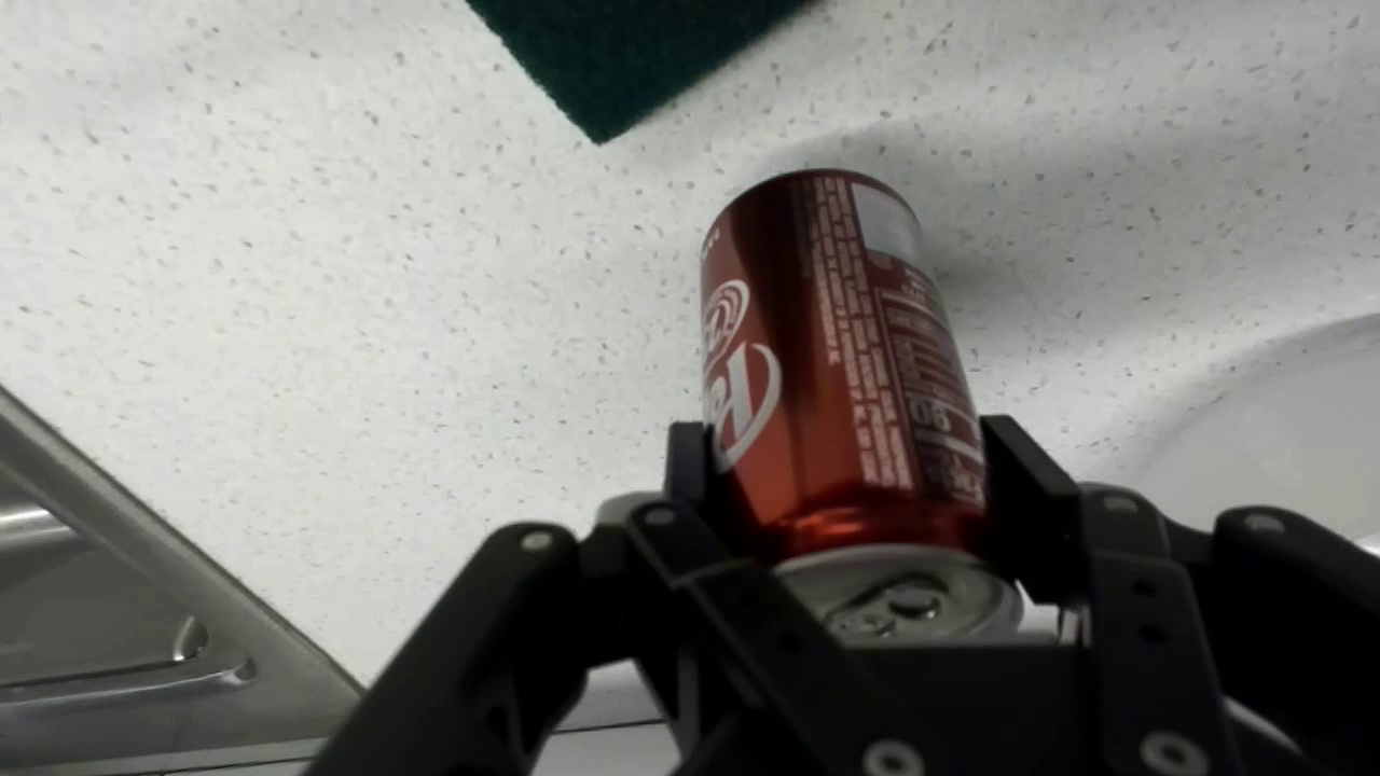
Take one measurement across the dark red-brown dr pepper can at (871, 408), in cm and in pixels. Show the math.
Physical size ≈ 5.1 cm
Endpoints: (711, 446), (966, 386)
Apparent size = √((966 - 711)² + (446 - 386)²) = 262 px
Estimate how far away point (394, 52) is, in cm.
20.7
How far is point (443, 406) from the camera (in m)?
0.300
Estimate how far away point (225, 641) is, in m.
0.424
